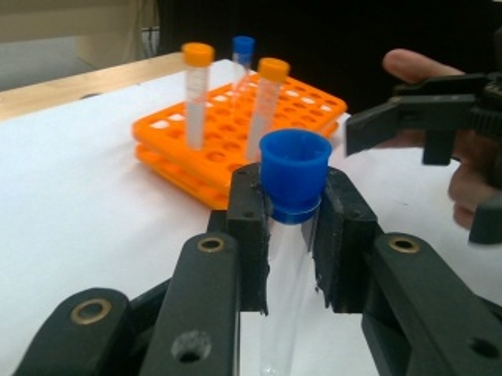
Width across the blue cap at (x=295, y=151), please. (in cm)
1.7 cm.
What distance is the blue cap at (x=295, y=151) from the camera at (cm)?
9.7 cm.
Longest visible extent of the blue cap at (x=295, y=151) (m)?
0.026 m.
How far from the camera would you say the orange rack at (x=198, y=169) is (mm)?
274 mm.
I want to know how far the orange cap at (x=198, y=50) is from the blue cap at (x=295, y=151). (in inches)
6.8 in.
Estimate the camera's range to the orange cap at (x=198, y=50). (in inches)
9.4 in.
